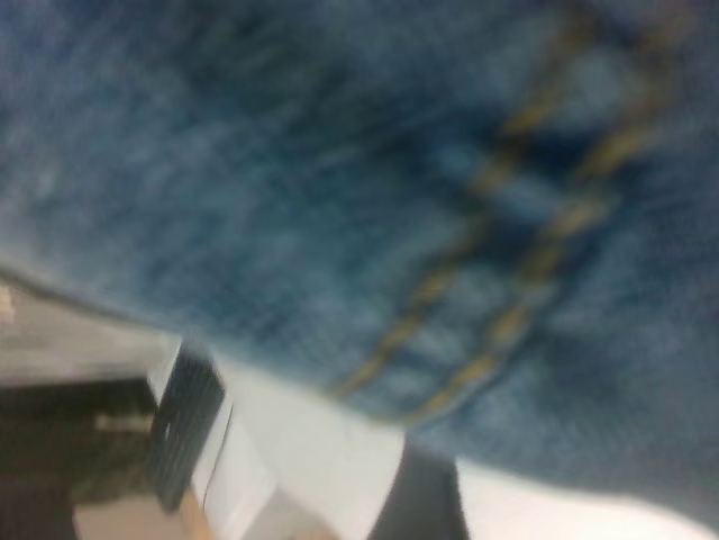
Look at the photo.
What's the distance from my viewpoint to the spot at pixel [329, 507]? Roughly is fine. Reply in plain English.
=> The spot at pixel [329, 507] sits 294 mm from the camera.
Report the depth value at the spot at pixel [358, 442]. Roughly is fine. Reply in plain English.
=> The depth at the spot at pixel [358, 442] is 280 mm.
Tell me how far into the scene the spot at pixel [311, 492] sits, measured from the camera. Roughly is fine. Reply in plain English.
=> Measured from the camera, the spot at pixel [311, 492] is 303 mm away.
Between the spot at pixel [516, 507] and the spot at pixel [306, 447], which is at greater depth? Reply in plain English.
=> Of the spot at pixel [516, 507] and the spot at pixel [306, 447], the one with the larger depth is the spot at pixel [306, 447].
is the camera less than 200 mm away from the spot at pixel [256, 424]
Reply YES or NO.
=> NO
